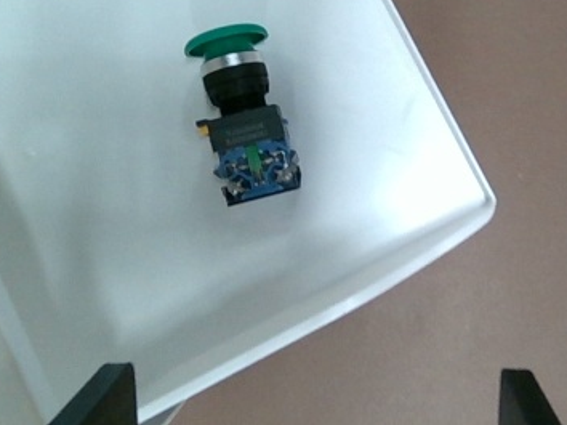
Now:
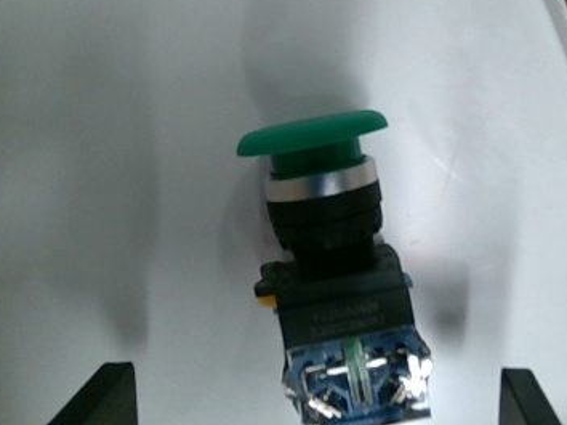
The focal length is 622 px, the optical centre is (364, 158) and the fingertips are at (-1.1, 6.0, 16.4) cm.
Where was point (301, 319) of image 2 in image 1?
[221, 135]
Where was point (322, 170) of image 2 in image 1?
[229, 53]
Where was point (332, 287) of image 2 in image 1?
[237, 117]
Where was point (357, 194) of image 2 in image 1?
[250, 66]
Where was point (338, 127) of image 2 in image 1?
[235, 28]
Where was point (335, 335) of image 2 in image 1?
[241, 143]
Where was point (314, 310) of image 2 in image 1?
[228, 129]
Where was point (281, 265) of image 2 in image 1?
[214, 119]
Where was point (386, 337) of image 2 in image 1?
[270, 144]
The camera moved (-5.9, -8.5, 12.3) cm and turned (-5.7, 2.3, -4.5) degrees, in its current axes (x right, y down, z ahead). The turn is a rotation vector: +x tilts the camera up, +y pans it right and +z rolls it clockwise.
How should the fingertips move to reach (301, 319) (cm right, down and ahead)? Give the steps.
In image 1: (221, 135)
Lens distortion: small
With the camera's turn undone = (221, 135) rotated by (5.7, -2.3, 4.5) degrees = (198, 60)
Parallax in y = 60 - 319 = -259 px
Pixels from centre = 60 - 158 = -98 px
Depth = (focal length * move down - pixels from centre * move ahead) / parallax = (622 * (-8.5) - (-98) * 12.3) / (-259) = (-5287 - (-1205.4)) / (-259) = -4081.6 / (-259) = 15.8 cm
Right of the camera = (x - centre x) * depth / focal length = (301 - 364) * 15.8 / 622 = -1.6 cm
Down from the camera = (y - centre y) * depth / focal length = (319 - 158) * 15.8 / 622 = 4.1 cm
From the fingertips = (right, down, depth) - fingertips = (-1.6, 4.1, 15.8) - (-1.1, 6.0, 16.4) = (-0.5, -1.9, -0.6) cm
Between the fingers? no
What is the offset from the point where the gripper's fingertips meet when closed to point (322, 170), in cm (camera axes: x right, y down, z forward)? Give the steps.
In image 1: (229, 53)
Lens distortion: small
With the camera's turn undone = (229, 53) rotated by (5.7, -2.3, 4.5) degrees = (211, -25)
Parallax in y = -25 - 170 = -195 px
Pixels from centre = -25 - 158 = -183 px
Depth = (focal length * move down - pixels from centre * move ahead) / parallax = (622 * (-8.5) - (-183) * 12.3) / (-195) = (-5287 - (-2250.9)) / (-195) = -3036.1 / (-195) = 15.6 cm
Right of the camera = (x - centre x) * depth / focal length = (322 - 364) * 15.6 / 622 = -1.1 cm
Down from the camera = (y - centre y) * depth / focal length = (170 - 158) * 15.6 / 622 = 0.3 cm
From the fingertips = (right, down, depth) - fingertips = (-1.1, 0.3, 15.6) - (-1.1, 6.0, 16.4) = (0.0, -5.7, -0.8) cm
Between the fingers? no
